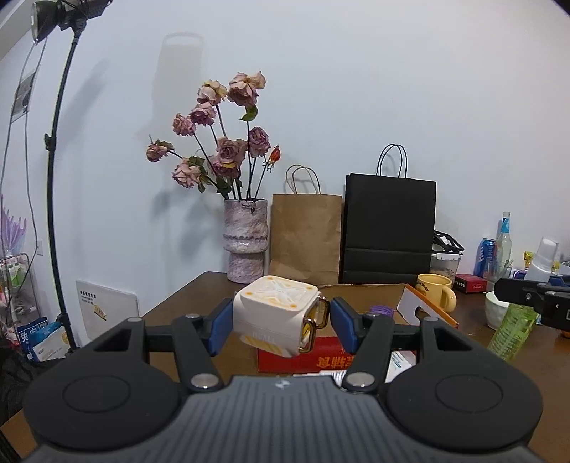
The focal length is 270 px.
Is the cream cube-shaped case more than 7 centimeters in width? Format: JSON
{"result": false}

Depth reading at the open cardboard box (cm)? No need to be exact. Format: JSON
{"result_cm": 56}

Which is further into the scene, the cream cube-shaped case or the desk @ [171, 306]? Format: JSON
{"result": "desk"}

